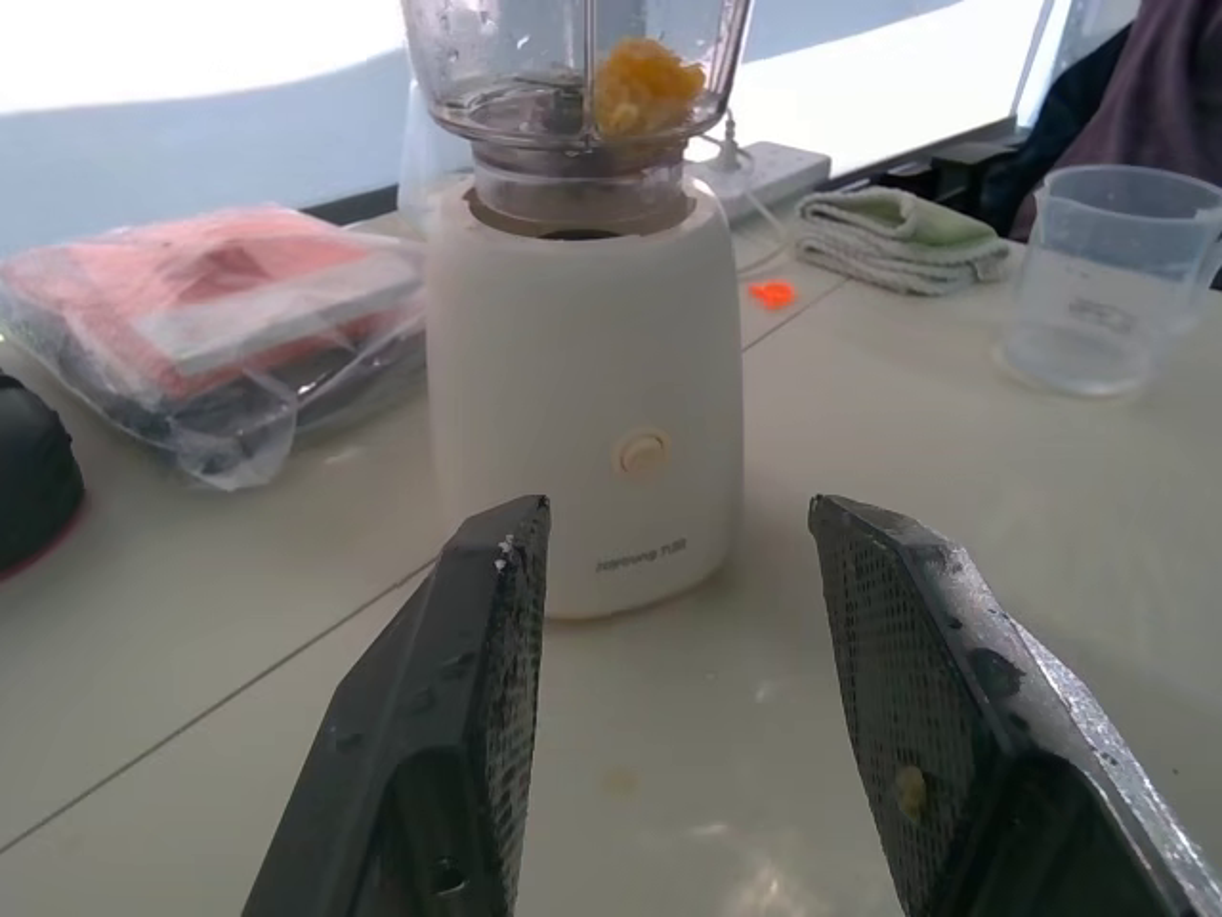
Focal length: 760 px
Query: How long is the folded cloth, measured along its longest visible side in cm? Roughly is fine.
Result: 16
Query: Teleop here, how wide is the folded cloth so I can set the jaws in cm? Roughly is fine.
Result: 8
